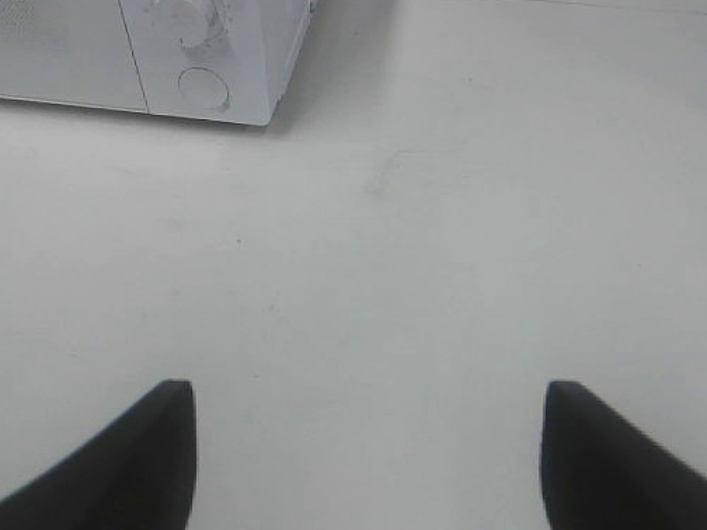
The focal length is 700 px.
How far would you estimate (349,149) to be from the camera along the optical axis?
0.532 meters

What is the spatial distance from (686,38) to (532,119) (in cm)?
20.2

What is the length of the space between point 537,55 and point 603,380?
329mm

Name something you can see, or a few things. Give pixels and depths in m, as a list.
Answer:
- microwave [104,21]: 0.474 m

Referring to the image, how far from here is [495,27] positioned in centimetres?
64.1

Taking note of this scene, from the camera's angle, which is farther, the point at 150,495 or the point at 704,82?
the point at 704,82

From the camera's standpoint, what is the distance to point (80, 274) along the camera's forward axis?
1.486 feet

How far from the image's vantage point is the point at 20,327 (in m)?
0.427

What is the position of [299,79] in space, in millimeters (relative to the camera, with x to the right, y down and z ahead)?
(-45, -156, 587)

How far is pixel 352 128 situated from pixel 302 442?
0.866 feet

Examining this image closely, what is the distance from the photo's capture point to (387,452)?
377 mm

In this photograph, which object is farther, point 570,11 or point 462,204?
point 570,11

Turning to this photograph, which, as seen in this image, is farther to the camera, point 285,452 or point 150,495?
point 285,452

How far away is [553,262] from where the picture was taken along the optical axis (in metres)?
0.462

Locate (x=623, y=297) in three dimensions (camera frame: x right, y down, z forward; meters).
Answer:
(0.172, 0.021, 0.444)

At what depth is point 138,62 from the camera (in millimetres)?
495

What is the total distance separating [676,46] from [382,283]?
0.387m

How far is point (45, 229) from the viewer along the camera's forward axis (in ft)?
1.563
